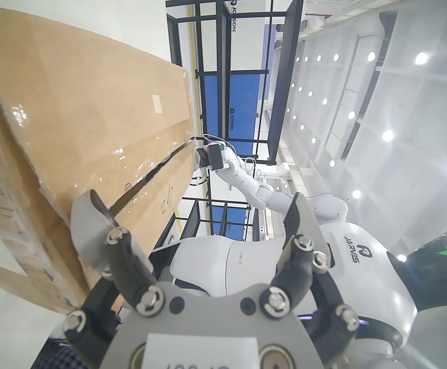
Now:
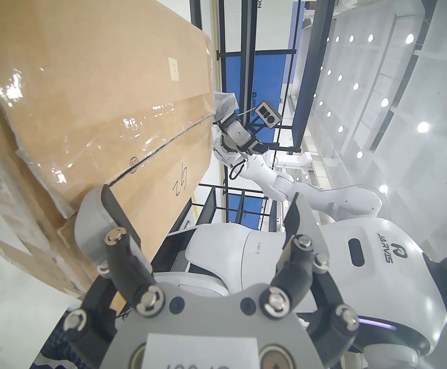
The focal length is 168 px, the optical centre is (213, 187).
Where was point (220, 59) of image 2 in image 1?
[199, 78]
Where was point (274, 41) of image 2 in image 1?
[248, 61]
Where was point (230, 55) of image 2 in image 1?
[208, 74]
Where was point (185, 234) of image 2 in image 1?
[169, 250]
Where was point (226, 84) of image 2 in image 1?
[205, 101]
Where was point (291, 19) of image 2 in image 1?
[263, 41]
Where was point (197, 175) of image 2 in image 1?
[182, 192]
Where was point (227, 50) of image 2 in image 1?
[205, 69]
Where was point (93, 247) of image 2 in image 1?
moved
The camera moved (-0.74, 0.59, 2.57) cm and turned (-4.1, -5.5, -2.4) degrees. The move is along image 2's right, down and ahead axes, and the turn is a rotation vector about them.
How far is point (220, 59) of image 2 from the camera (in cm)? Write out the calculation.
In image 1: (199, 78)
Lens distortion: small
Without the rotation = (199, 78) rotated by (4.1, 5.5, 2.4) degrees = (220, 60)
Disparity in y = 60 - 59 = 1 px, too small to triangulate
Depth by eye ~ 257.8 cm
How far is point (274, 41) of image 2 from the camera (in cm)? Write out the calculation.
In image 1: (248, 61)
Lens distortion: too large to triangulate
Depth by eye ~ 222.9 cm
